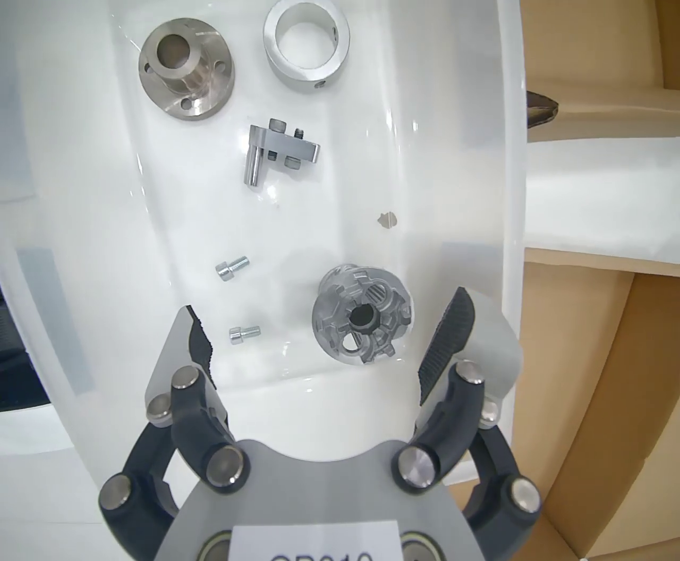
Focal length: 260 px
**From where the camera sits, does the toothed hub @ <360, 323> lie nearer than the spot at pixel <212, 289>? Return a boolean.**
true

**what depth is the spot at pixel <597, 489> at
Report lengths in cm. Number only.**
21.9

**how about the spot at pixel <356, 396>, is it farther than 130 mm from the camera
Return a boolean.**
true

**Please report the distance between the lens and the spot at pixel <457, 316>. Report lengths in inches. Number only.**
3.7

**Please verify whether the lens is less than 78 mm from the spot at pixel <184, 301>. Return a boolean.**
false

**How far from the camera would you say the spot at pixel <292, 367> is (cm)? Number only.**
20.6

